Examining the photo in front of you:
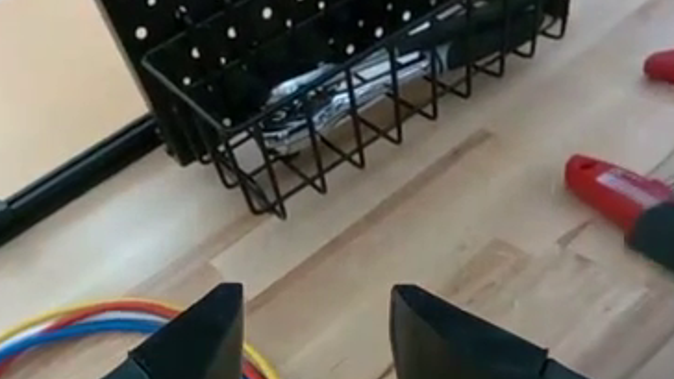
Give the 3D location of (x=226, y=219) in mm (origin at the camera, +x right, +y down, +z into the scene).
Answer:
(-68, 18, 361)

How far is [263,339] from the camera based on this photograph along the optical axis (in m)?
0.286

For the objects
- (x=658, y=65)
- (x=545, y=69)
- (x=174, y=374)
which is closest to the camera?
(x=174, y=374)

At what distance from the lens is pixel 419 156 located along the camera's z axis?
365mm

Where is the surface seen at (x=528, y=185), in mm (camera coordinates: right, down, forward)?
(98, -2, 327)

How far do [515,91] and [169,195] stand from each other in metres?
0.231

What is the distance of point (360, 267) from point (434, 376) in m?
0.226

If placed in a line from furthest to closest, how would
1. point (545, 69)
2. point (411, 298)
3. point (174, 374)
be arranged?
1. point (545, 69)
2. point (411, 298)
3. point (174, 374)

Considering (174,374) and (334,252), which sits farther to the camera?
(334,252)

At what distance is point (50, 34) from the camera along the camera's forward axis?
2.289 ft

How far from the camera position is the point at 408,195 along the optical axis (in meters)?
0.342

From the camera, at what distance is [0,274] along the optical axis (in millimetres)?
366

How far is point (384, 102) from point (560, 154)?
0.118 metres

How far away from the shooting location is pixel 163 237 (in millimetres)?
360

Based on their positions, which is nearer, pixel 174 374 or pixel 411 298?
pixel 174 374

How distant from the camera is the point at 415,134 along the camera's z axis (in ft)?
1.252

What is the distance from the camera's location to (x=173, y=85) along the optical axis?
0.312 metres

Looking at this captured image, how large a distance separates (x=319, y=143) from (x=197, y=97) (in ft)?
0.274

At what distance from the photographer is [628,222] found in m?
0.285

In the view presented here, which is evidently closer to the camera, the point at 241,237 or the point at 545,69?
the point at 241,237

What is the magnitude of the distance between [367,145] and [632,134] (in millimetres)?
143

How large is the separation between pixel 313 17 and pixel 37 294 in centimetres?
24.5

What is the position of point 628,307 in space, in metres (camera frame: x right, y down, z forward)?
(0.119, 0.049, 0.262)
